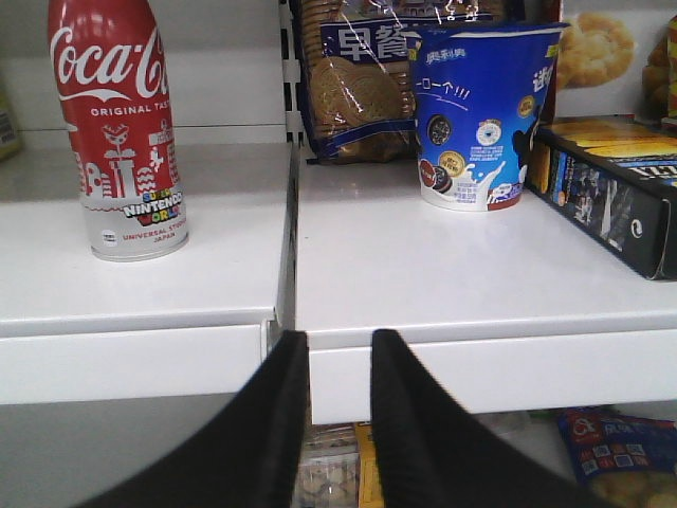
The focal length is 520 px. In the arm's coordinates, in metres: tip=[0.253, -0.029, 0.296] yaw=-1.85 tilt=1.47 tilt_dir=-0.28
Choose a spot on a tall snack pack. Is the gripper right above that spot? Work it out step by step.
Tall snack pack: at (107, 53)
Spot straight below the gripper: (341, 491)
Gap right in the image ≈ -0.102 m
Gap up in the image ≈ 0.156 m
Image right, in the arm's axes = (cos(yaw), sin(yaw)) = (cos(-1.85), sin(-1.85)) = (-0.276, -0.961)
Image up, in the arm's axes = (-sin(yaw), cos(yaw)) = (0.961, -0.276)
Move = gap right * image right + gap up * image up = -0.102 * (-0.276, -0.961) + 0.156 * (0.961, -0.276) = (0.178, 0.055) m
Target = tip + move = (0.253, -0.029) + (0.178, 0.055) = (0.431, 0.026) m
Distance to move = sqrt(0.178^2 + 0.055^2) = 0.186 m
Lined up (within 0.02 m)? 0.186 >= 0.02, so no
